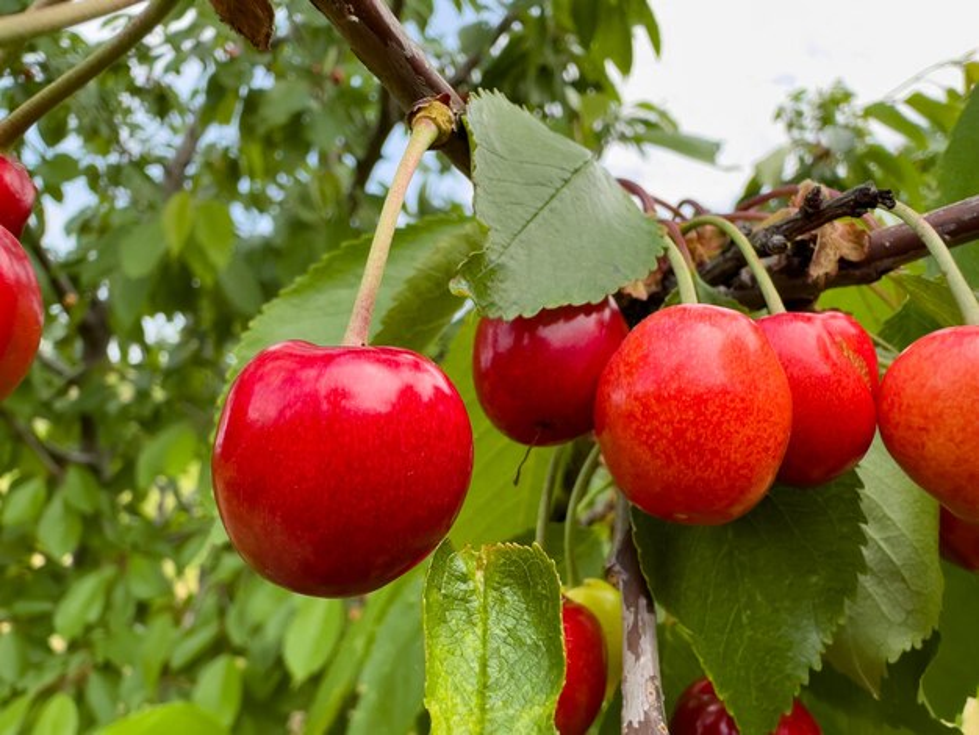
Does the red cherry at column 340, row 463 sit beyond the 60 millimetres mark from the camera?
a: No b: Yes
b
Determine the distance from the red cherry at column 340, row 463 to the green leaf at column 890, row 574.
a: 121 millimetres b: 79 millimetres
b
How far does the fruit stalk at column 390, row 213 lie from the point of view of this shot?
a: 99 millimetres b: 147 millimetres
b
